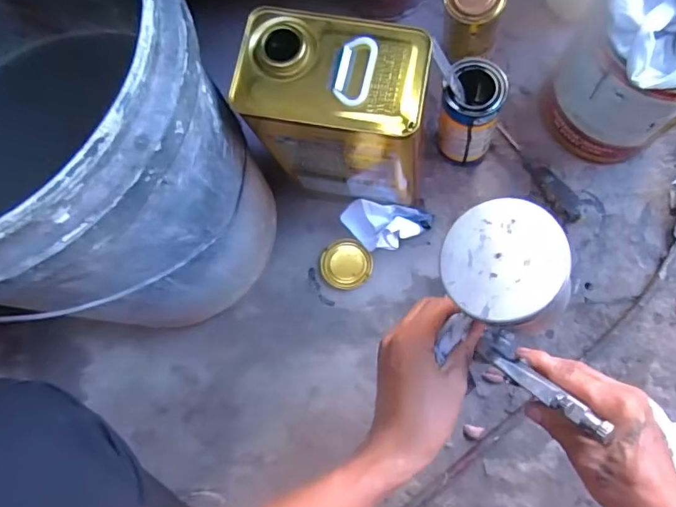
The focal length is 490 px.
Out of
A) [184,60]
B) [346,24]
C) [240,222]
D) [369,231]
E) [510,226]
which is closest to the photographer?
[510,226]

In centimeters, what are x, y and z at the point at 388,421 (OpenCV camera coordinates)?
(4.0, 12.7, 37.4)

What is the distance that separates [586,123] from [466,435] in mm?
404

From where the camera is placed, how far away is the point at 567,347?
0.598 m

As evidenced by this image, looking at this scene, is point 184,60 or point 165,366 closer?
point 184,60

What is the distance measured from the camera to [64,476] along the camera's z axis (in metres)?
0.351

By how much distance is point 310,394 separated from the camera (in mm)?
627

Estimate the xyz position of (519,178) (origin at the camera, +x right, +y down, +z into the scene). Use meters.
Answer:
(0.243, -0.101, 0.630)

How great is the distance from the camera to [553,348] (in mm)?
603

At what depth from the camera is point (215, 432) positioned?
643 mm

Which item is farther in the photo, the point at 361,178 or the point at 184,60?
the point at 361,178

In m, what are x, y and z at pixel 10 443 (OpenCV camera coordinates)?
(-0.197, 0.116, 0.336)

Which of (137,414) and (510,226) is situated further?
(137,414)

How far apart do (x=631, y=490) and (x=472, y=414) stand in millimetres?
283

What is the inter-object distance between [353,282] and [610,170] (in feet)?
1.236

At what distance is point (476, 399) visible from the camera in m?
0.604

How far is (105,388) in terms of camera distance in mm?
662

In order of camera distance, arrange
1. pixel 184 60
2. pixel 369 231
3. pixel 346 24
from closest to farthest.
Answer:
pixel 184 60
pixel 346 24
pixel 369 231

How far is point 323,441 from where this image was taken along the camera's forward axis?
2.016ft

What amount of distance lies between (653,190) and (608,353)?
8.77 inches

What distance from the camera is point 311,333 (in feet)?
2.104

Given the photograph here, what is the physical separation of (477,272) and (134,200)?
0.738ft

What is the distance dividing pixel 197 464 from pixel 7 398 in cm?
33.8
